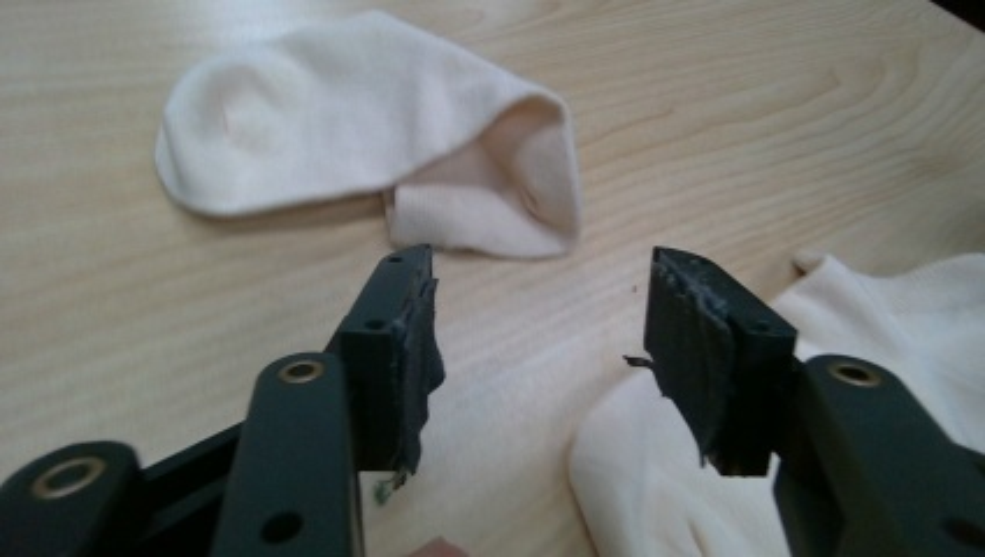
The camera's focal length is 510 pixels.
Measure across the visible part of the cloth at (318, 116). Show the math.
Physical span: about 12.4 cm
Opposite edges: (171, 95), (575, 155)
Span in the image = sqrt((575 - 171)^2 + (155 - 95)^2) = 408 px
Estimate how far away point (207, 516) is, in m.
0.062
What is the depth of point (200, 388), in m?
0.121
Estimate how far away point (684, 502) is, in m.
0.128
